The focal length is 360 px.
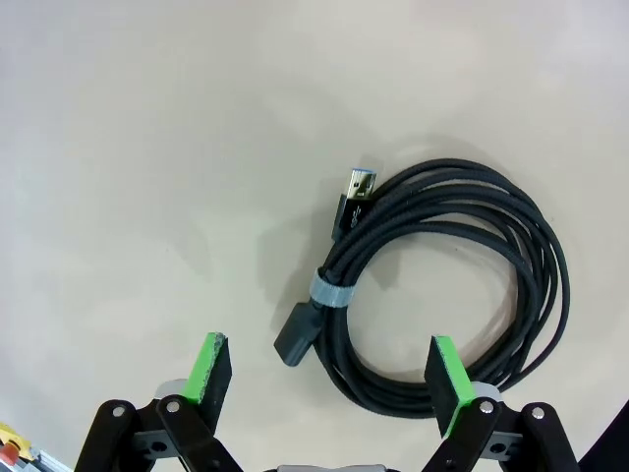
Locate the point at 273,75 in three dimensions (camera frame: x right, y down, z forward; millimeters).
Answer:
(-20, -77, 148)

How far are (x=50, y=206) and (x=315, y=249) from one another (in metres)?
0.163

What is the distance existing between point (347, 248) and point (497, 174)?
0.076 m

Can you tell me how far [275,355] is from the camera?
0.621 ft

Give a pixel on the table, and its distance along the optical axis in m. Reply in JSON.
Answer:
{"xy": [148, 147], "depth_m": 0.160}

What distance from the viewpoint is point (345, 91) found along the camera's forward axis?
0.149 meters

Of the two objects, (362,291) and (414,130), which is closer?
(414,130)

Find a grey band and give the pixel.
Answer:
[326,291]

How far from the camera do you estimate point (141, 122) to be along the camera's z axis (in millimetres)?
157

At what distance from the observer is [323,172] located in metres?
0.160

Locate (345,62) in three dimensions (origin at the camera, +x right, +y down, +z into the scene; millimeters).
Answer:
(13, -82, 145)

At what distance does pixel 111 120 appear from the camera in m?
0.157

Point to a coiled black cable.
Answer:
[447, 280]

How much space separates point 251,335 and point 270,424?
6.8cm

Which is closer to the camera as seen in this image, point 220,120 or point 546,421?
point 546,421

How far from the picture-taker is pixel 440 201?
14.8cm

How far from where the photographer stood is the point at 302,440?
0.683 ft

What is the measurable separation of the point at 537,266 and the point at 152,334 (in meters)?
0.216

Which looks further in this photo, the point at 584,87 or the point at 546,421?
the point at 584,87

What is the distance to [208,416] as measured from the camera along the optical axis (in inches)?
3.90

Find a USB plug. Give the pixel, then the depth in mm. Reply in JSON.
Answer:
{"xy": [356, 190], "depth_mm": 150}
